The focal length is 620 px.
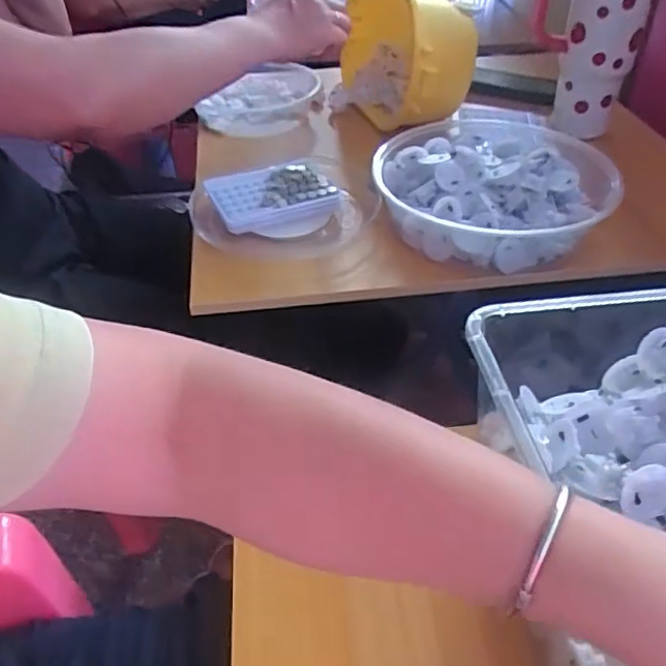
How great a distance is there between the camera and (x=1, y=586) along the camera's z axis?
431 millimetres

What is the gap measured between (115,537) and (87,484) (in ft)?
2.72

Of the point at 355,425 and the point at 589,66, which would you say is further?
the point at 589,66

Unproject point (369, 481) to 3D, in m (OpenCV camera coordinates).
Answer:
(0.014, 0.058, 0.239)

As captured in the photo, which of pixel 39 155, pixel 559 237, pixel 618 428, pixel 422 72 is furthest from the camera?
pixel 39 155

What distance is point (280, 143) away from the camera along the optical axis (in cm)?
91.2

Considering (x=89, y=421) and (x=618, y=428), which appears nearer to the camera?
(x=89, y=421)

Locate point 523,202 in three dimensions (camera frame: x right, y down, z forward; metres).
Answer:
(0.193, -0.132, 0.634)

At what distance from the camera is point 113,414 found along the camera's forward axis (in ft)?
0.88

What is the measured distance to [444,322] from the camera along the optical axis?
0.79 m

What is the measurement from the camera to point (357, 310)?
2.612ft

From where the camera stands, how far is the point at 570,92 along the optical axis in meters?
0.86

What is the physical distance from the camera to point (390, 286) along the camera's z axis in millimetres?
591

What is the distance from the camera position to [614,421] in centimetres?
37.5

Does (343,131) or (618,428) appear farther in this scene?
(343,131)

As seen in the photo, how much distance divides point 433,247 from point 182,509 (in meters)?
0.42

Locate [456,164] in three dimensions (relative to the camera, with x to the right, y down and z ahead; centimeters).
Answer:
(12.8, -17.4, 64.9)

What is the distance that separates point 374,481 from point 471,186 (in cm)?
45.9

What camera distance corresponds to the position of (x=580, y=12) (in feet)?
2.68

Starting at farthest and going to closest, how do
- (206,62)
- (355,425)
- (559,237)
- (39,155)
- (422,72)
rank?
(39,155)
(422,72)
(206,62)
(559,237)
(355,425)

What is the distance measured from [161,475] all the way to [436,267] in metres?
0.40

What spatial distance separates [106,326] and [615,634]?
225 millimetres

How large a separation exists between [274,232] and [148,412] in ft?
1.36
